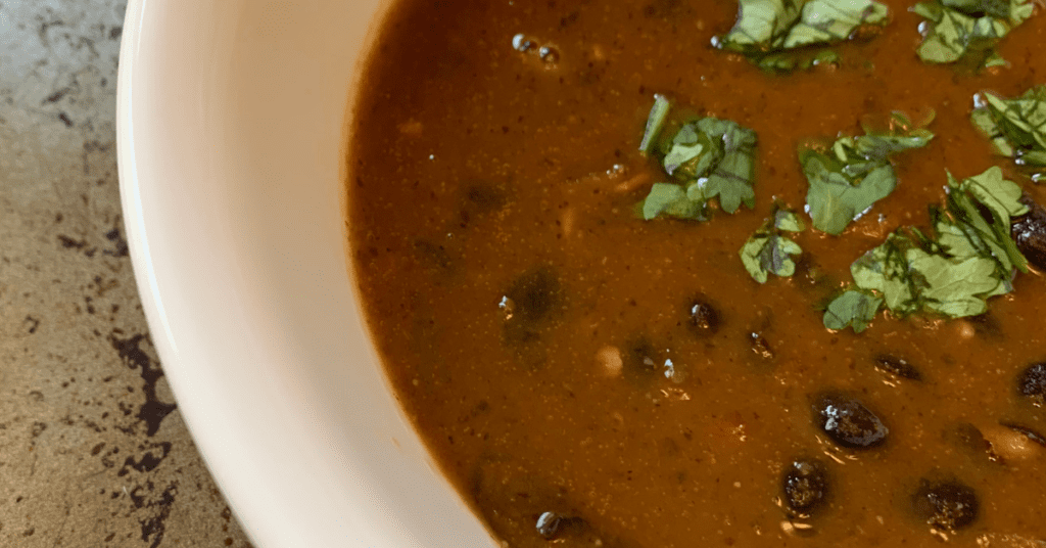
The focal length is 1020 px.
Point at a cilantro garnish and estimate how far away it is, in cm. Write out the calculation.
Position in the image: (942, 258)
Edge pixels: (828, 327), (1026, 206)
Span in the image = √((1026 − 828)² + (327 − 206)²) = 232 px
Physical span ≈ 3.4 cm
Depth = focal length × physical span / span in the image = 1020 × 3.4 / 232 = 14.9 cm
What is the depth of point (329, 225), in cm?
14.6
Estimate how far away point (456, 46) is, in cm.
15.4
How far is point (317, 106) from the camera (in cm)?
14.5
